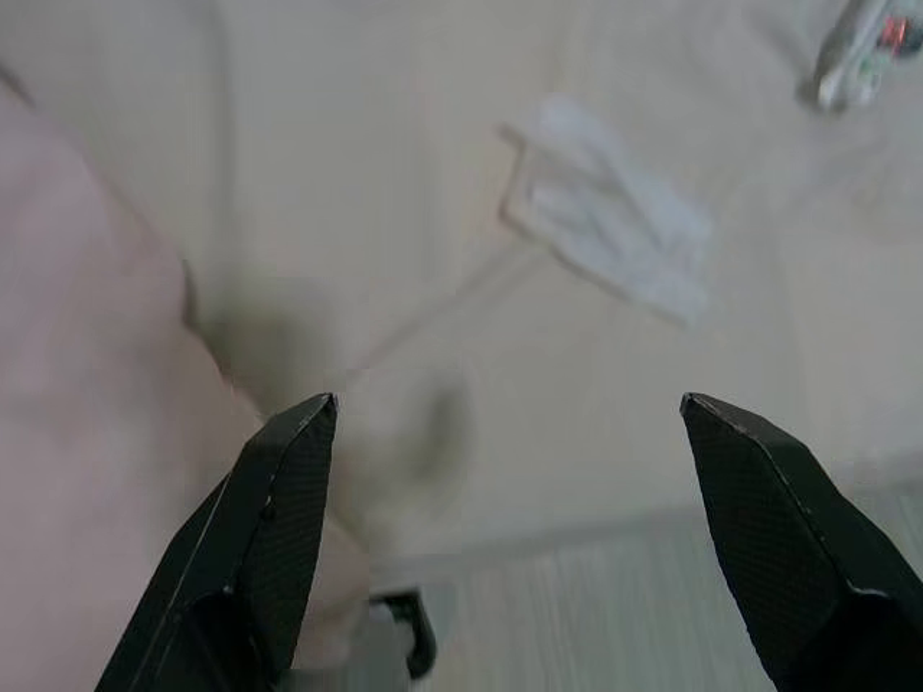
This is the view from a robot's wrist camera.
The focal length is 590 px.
the white crumpled wrapper actual length:
12.7 cm.
the white crumpled wrapper grasp width:
6.3 cm.
the white crumpled wrapper depth:
28.2 cm.
